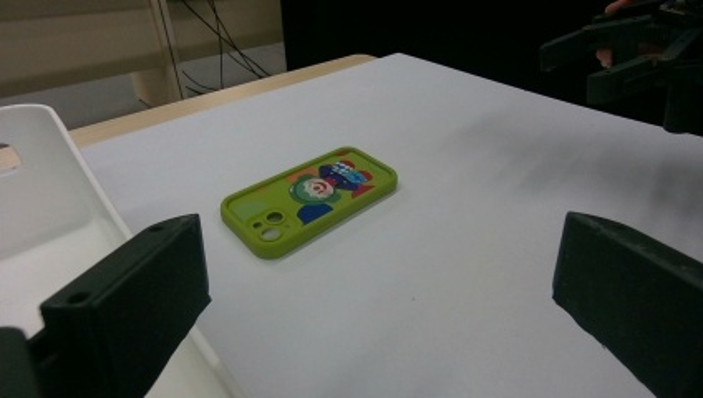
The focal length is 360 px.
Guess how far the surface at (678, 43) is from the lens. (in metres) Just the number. 0.265
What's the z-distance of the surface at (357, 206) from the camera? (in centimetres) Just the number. 31.1
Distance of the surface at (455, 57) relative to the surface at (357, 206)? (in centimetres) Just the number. 98.7
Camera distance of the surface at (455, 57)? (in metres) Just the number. 1.126
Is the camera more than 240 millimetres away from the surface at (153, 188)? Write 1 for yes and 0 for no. 1
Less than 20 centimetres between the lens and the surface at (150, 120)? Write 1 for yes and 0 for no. 0
